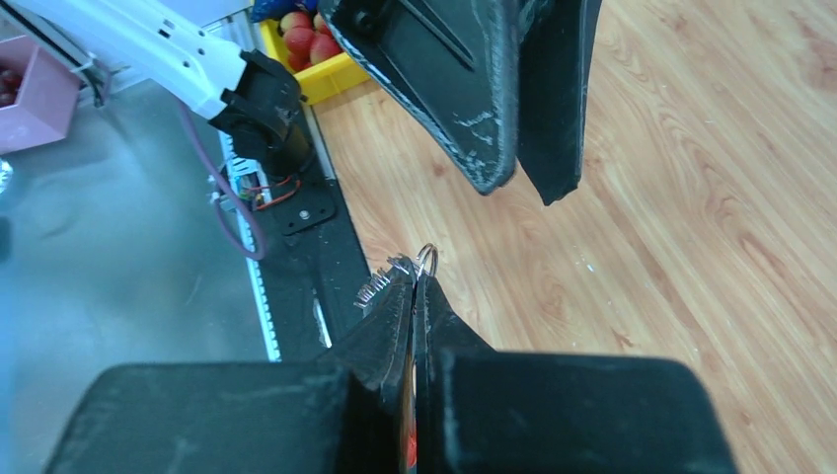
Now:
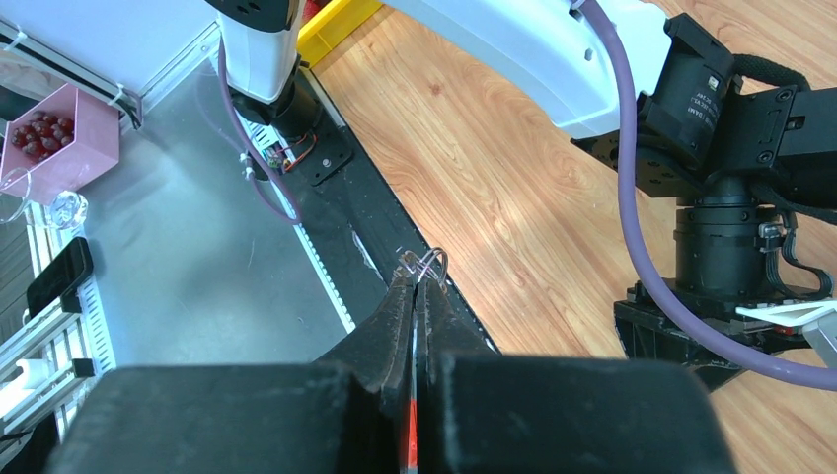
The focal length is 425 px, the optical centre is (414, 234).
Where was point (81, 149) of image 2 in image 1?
[22, 113]
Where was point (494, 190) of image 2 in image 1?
[476, 297]
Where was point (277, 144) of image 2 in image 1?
[255, 176]
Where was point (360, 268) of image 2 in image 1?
[313, 344]
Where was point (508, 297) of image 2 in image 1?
hidden
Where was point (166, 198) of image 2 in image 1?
[111, 196]
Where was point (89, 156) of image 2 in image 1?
[29, 122]
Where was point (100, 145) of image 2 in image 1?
[47, 113]
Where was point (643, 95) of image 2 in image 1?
moved
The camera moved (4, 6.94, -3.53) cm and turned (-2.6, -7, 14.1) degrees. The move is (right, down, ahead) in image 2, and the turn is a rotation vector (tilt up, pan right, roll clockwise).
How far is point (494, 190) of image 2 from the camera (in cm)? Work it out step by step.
Same point in image 1: (476, 297)
Lens distortion: small
With the camera's turn undone = (476, 297) rotated by (2.6, 7, -14.1) degrees = (541, 255)
Shift in y = 255 - 190 = 65 px
Pixels from centre = 255 - 234 = 21 px
Depth = (focal length × move down - pixels from centre × move ahead) / shift = (425 × 6.94 - 21 × (-3.53)) / 65 = (2949.5 - (-74.13)) / 65 = 3023.63 / 65 = 46.5 cm
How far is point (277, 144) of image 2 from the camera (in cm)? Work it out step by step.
Same point in image 1: (255, 176)
Lens distortion: small
With the camera's turn undone = (255, 176) rotated by (2.6, 7, -14.1) degrees = (300, 192)
Shift in y = 192 - 144 = 48 px
Pixels from centre = 192 - 234 = -42 px
Depth = (focal length × move down - pixels from centre × move ahead) / shift = (425 × 6.94 - (-42) × (-3.53)) / 48 = (2949.5 - 148.26) / 48 = 2801.24 / 48 = 58.4 cm
